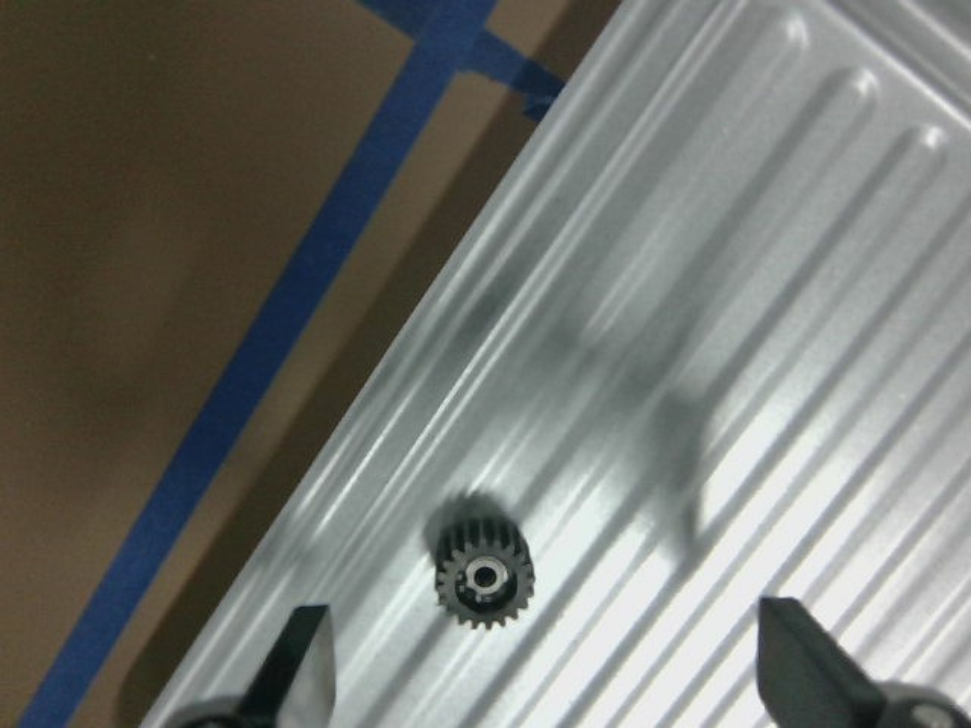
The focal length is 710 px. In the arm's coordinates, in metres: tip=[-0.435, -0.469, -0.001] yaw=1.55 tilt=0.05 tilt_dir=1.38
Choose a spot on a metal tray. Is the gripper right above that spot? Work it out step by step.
Metal tray: pixel (727, 304)
Where the gripper would land: (538, 611)
Offset right in the image: about 0.042 m
Offset up in the image: about 0.071 m
Image right, in the arm's axes = (cos(yaw), sin(yaw)) = (cos(1.55), sin(1.55)) = (0.021, 1.000)
Image up, in the arm's axes = (-sin(yaw), cos(yaw)) = (-1.000, 0.021)
Move = offset right * image right + offset up * image up = 0.042 * (0.021, 1.000) + 0.071 * (-1.000, 0.021) = (-0.070, 0.043) m
Target = tip + move = (-0.435, -0.469) + (-0.070, 0.043) = (-0.505, -0.426) m
Distance to move = sqrt((-0.070)^2 + 0.043^2) = 0.082 m
Lined up (within 0.02 m)? 0.082 >= 0.02, so no
